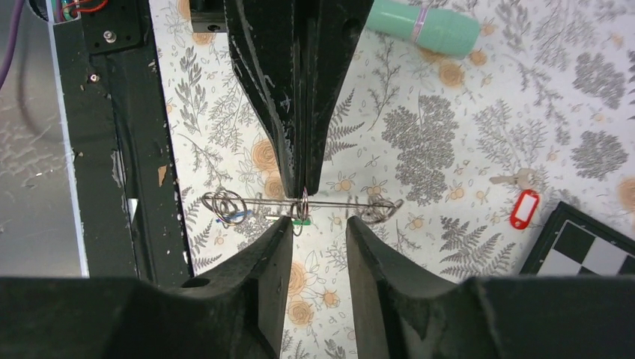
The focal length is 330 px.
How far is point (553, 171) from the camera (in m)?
0.375
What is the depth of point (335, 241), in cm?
37.9
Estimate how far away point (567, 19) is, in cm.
38.8
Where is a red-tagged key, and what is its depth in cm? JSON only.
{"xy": [528, 201], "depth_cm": 37.2}
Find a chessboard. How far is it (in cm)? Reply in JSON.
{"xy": [580, 247], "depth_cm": 34.8}
